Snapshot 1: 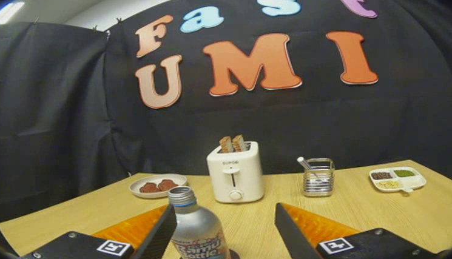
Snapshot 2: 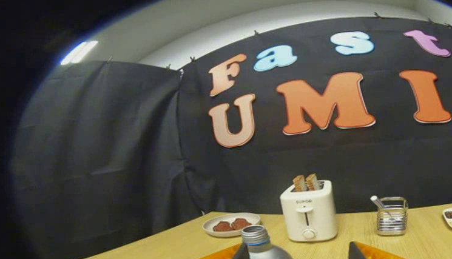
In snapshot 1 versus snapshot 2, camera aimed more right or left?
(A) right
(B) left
A
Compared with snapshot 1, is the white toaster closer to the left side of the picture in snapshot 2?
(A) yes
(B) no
B
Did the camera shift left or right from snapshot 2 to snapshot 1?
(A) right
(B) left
A
